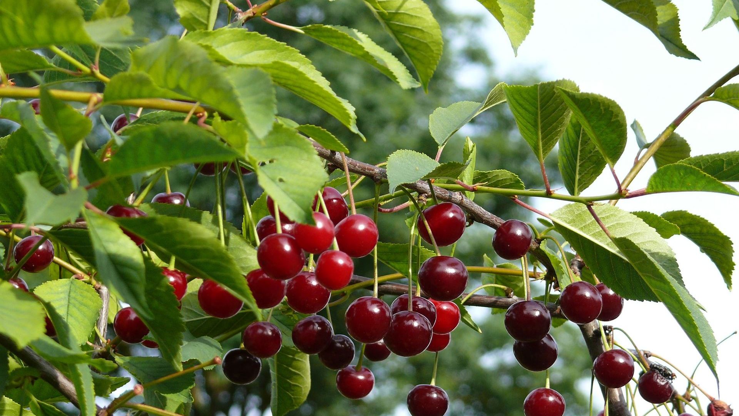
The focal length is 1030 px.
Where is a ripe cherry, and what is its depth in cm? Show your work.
Pixel: (280, 256)
Edge pixels: (260, 242), (300, 270)
Apparent size = √((300 - 260)² + (270 - 242)²) = 49 px
True size ≈ 1.8 cm
Depth = focal length × true size / apparent size = 1030 × 1.8 / 49 = 37.8 cm
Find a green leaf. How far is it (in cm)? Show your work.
Pixel: (706, 240)
Edge pixels: (677, 211), (733, 272)
Apparent size = √((733 - 677)² + (272 - 211)²) = 83 px
True size ≈ 3.7 cm
Depth = focal length × true size / apparent size = 1030 × 3.7 / 83 = 45.9 cm
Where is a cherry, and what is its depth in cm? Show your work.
Pixel: (408, 334)
Edge pixels: (392, 351), (425, 317)
Apparent size = √((425 - 392)² + (351 - 317)²) = 47 px
True size ≈ 2.0 cm
Depth = focal length × true size / apparent size = 1030 × 2.0 / 47 = 43.8 cm
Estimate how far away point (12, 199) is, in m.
0.397
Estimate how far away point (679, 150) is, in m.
0.497
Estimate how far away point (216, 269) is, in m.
0.332
